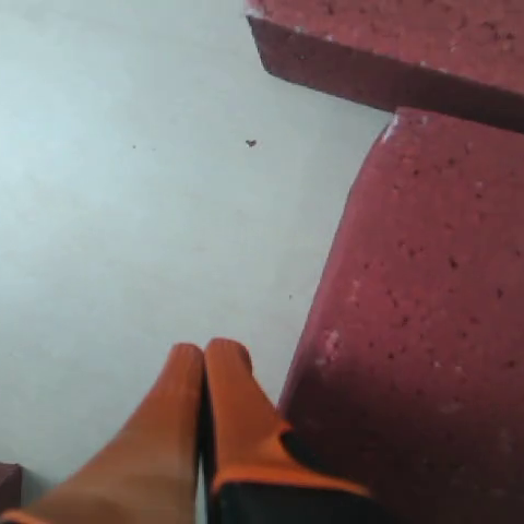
my fingertips and the brick seen at [423, 390], less than 10 cm apart? True or false?
true
